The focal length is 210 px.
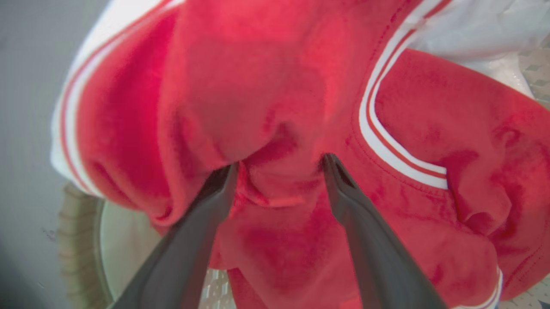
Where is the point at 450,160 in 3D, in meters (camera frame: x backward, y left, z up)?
(-0.133, -0.115, -0.009)

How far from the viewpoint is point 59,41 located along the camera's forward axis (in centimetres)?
21.8

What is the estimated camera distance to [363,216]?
0.241 ft

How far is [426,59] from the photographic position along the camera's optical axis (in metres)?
0.13

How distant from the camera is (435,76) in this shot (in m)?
0.13

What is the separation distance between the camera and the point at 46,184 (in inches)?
9.43

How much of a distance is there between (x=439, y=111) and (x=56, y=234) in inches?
16.52

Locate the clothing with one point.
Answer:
[275, 86]

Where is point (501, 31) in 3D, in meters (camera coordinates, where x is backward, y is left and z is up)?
(-0.120, -0.140, 0.072)

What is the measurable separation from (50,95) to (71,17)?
9.0cm

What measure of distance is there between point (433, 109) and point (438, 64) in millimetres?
32

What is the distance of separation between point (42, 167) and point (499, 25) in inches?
17.54

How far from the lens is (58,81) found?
0.734 feet

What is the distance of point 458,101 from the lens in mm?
129

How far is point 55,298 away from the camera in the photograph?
25.8 cm
